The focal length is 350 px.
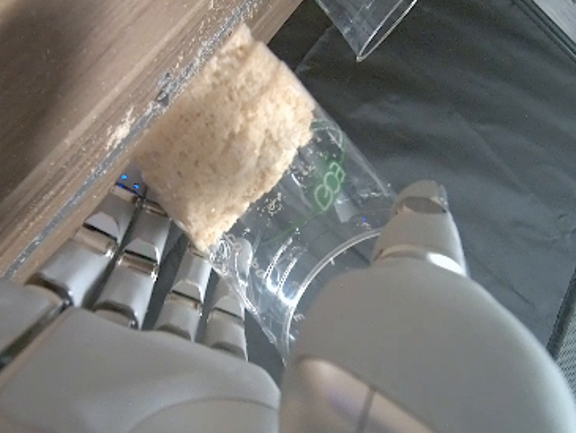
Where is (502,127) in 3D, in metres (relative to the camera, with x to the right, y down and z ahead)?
(0.459, -0.176, 0.922)

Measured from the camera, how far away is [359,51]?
0.42 m

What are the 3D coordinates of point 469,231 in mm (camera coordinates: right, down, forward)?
(357, 34, 814)

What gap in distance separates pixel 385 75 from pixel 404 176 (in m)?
0.20

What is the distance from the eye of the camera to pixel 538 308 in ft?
2.79

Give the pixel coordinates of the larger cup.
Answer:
(288, 192)

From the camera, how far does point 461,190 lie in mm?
829

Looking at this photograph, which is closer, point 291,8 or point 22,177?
point 22,177

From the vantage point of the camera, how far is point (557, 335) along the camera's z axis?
850mm

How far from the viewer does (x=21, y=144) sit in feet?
0.45

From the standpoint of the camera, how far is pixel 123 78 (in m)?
0.20

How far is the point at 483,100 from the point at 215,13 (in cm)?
79.4

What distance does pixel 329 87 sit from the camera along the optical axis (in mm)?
742

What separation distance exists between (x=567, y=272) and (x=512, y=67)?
0.45m

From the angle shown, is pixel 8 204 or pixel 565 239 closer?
pixel 8 204

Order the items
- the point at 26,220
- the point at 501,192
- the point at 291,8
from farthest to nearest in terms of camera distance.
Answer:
the point at 501,192, the point at 291,8, the point at 26,220

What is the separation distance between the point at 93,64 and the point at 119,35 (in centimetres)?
1.8

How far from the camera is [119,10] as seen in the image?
15.0cm
